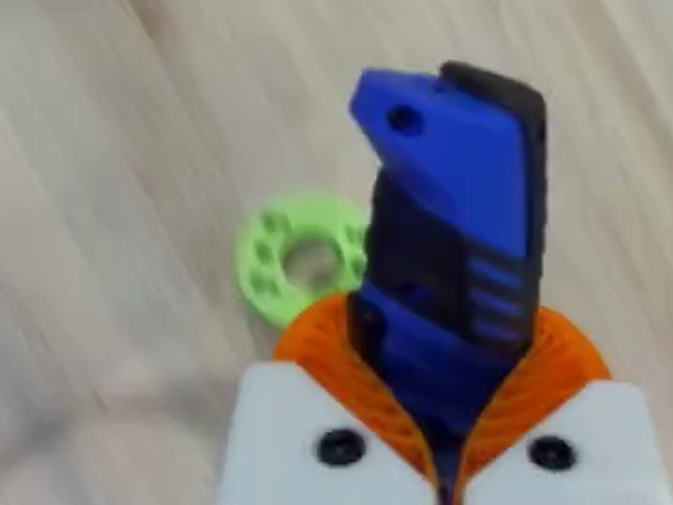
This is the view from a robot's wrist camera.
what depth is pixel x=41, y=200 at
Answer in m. Roughly 0.410m from the viewpoint.
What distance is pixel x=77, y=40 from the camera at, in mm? It's about 430mm away.
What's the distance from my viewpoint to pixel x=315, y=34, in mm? Pixel x=315, y=34 sits about 460mm away.
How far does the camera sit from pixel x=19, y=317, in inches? Looks like 15.7in.
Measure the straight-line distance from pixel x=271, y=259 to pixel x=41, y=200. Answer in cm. About 13.1cm.
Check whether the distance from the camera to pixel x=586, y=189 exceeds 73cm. No
